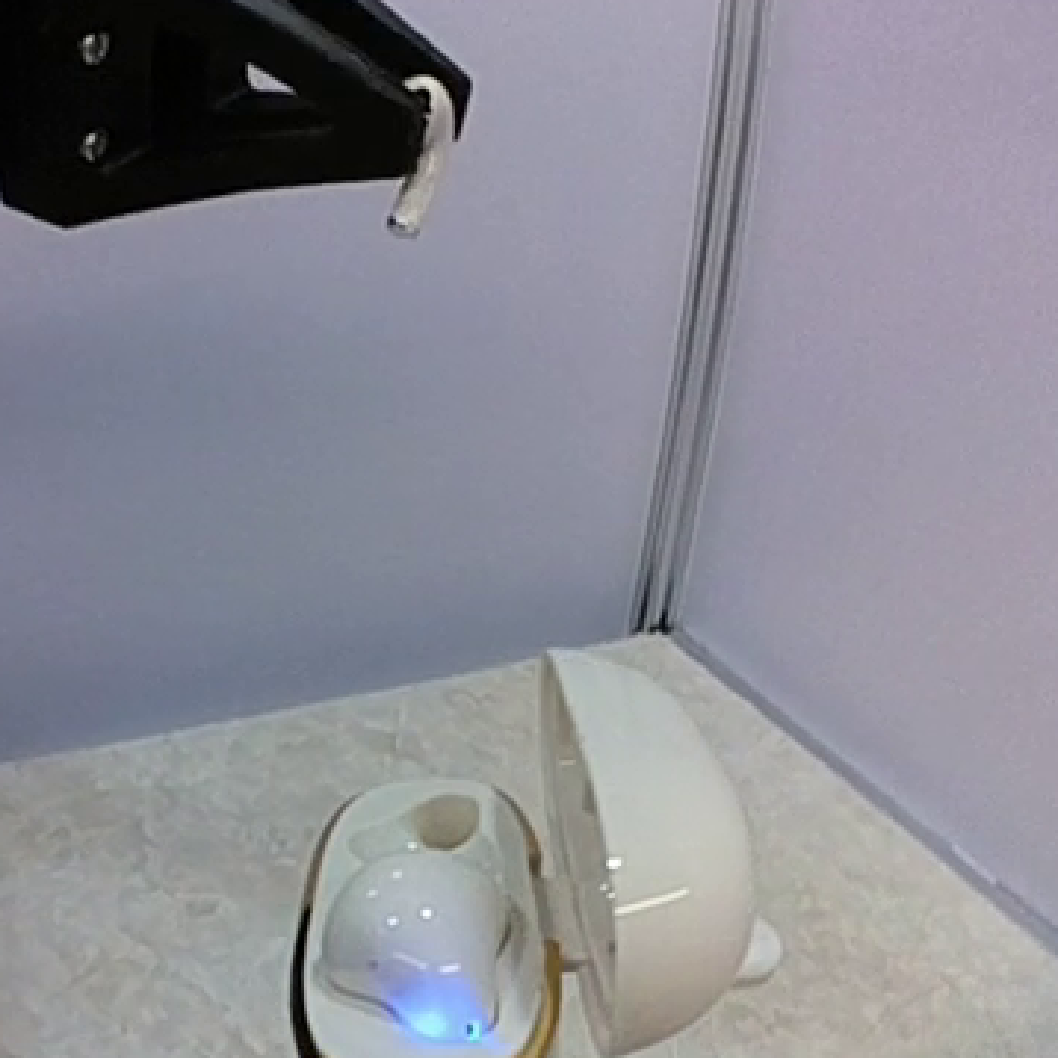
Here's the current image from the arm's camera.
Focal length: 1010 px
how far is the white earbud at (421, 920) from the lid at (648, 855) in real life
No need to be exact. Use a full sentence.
The white earbud at (421, 920) lies at a distance from the lid at (648, 855) of about 2 centimetres.
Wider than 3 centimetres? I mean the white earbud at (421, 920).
no
